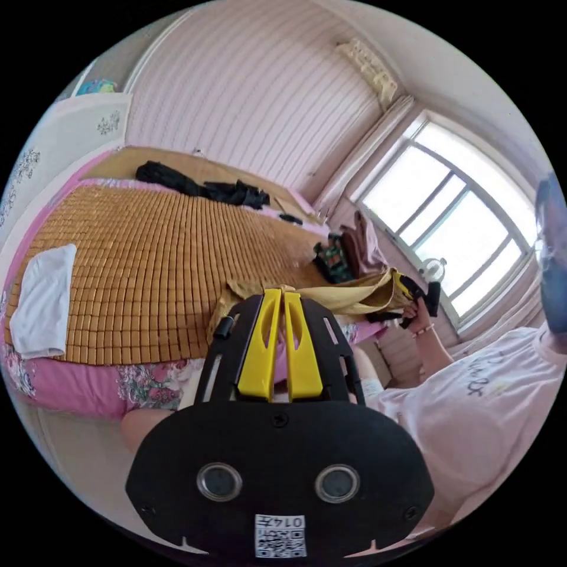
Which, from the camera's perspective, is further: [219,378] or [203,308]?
[203,308]

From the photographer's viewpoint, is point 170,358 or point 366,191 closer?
point 170,358

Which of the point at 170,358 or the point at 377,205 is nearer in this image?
the point at 170,358

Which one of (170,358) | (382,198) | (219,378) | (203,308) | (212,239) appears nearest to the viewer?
(219,378)

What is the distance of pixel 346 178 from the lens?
212.9 cm

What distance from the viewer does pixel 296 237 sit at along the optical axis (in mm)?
1206

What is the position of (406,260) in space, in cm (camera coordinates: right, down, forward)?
(145.8, -34.7, 173.0)

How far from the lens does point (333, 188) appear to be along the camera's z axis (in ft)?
7.310

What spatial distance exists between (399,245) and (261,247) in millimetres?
1908

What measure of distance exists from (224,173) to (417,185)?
8.138ft

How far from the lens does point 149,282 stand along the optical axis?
0.428 meters

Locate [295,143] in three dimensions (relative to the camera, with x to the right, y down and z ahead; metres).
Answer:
(0.100, -1.899, 1.693)

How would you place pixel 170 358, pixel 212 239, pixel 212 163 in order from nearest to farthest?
pixel 170 358 → pixel 212 239 → pixel 212 163

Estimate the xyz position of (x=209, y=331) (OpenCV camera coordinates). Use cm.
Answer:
(-22.4, 12.3, 44.4)

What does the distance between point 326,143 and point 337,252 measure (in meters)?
2.005

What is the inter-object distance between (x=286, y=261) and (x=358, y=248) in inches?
16.73

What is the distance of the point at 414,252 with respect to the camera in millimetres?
1772

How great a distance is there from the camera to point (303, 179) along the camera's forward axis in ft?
7.293

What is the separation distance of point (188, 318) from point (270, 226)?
84.7 centimetres

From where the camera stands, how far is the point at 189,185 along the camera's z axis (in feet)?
2.714

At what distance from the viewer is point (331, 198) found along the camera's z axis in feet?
7.790

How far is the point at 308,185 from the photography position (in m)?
2.320

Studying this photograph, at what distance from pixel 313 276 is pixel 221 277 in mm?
554
